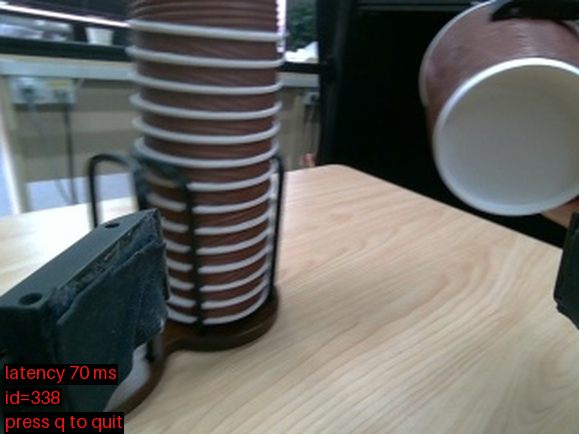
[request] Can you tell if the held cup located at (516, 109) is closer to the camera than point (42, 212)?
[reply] Yes.
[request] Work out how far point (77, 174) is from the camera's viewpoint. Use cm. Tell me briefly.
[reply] Maybe 145.0 centimeters.
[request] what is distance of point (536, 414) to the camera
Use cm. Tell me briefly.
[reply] Approximately 23.9 centimeters.
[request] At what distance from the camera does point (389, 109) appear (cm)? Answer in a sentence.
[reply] Point (389, 109) sits about 155.6 centimeters away.
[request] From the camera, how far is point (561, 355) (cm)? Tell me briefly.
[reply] Maybe 29.1 centimeters.
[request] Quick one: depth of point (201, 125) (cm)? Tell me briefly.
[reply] About 21.8 centimeters.
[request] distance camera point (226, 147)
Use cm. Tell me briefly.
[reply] Roughly 22.6 centimeters from the viewpoint.
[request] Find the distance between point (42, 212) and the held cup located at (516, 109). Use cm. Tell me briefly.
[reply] Best guess: 47.8 centimeters.
